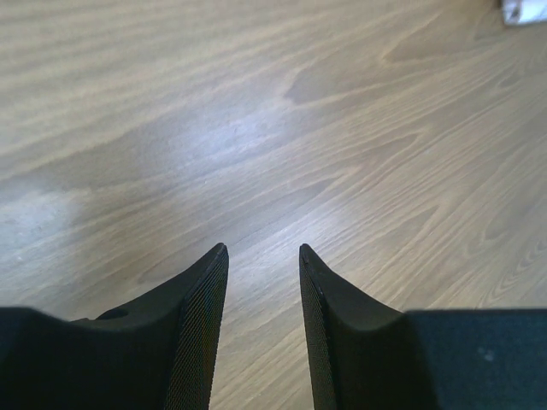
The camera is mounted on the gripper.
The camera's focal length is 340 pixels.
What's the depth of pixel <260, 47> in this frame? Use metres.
Estimated at 0.228 metres.
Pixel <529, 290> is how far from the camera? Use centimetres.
It's roughly 41.4 centimetres from the lens.
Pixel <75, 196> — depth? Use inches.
Maybe 7.1 inches.
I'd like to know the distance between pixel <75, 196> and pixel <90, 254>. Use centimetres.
It's about 3.3 centimetres.
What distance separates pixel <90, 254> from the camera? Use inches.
Roughly 7.2 inches from the viewpoint.
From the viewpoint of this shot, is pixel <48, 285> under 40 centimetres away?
yes
